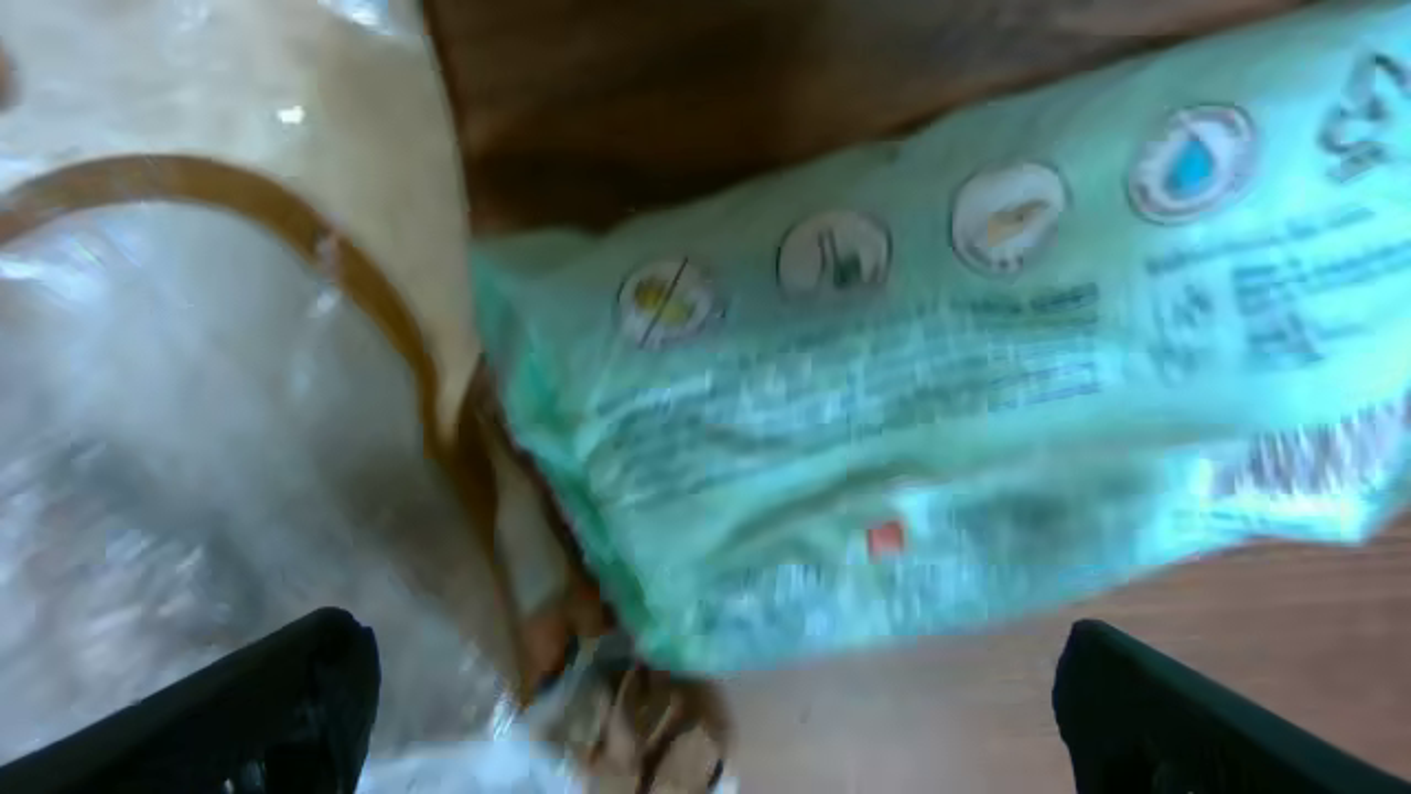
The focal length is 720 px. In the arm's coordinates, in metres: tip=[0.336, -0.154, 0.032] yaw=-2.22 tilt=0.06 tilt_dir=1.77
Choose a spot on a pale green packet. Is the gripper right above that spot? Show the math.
Pale green packet: at (922, 384)
Going straight down, the gripper lands at: (712, 477)
Gap right in the image ≈ 0.029 m
Gap up in the image ≈ 0.030 m
Image right, in the arm's axes = (cos(yaw), sin(yaw)) = (cos(-2.22), sin(-2.22)) = (-0.605, -0.797)
Image up, in the arm's axes = (-sin(yaw), cos(yaw)) = (0.797, -0.605)
Move = gap right × image right + gap up × image up = 0.029 × (-0.605, -0.797) + 0.030 × (0.797, -0.605) = (0.006, -0.041) m
New position = tip + move = (0.336, -0.154) + (0.006, -0.041) = (0.342, -0.195) m
Length of the move = √(0.006² + (-0.041)²) = 0.041 m
Lined up (within 0.02 m)? 0.041 ≥ 0.02, so no
